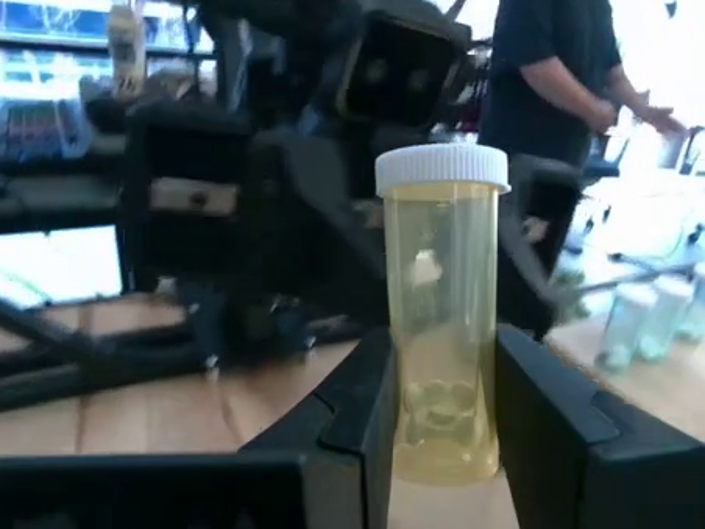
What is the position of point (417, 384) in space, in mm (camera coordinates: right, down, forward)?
(13, 23, 98)

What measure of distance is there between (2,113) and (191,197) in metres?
1.090

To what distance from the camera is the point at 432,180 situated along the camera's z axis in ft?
0.307

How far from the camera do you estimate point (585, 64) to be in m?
1.212

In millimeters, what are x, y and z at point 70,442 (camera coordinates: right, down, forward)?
(-237, 151, 449)

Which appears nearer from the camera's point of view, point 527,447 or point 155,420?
point 527,447

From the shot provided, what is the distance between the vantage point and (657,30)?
3.749 m

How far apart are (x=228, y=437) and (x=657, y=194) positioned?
181.40 inches

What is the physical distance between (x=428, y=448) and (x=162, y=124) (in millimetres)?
138

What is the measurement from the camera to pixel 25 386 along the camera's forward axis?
0.488 m

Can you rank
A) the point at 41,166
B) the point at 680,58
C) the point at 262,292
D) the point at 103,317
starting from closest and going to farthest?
the point at 262,292, the point at 103,317, the point at 41,166, the point at 680,58

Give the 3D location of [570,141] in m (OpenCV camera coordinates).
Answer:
(0.580, -0.328, 1.293)

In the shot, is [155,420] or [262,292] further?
[155,420]

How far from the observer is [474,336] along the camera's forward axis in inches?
3.82

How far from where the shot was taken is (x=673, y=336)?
391mm

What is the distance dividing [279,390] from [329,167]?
385mm

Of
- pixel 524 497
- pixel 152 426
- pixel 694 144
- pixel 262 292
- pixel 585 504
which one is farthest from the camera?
pixel 694 144

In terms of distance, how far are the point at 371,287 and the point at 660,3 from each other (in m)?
4.688

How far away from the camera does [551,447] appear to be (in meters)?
0.068

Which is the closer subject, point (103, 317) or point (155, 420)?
point (155, 420)

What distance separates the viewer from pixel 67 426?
465 mm

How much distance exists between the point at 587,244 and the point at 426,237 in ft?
11.410

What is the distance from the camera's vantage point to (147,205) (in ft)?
0.602
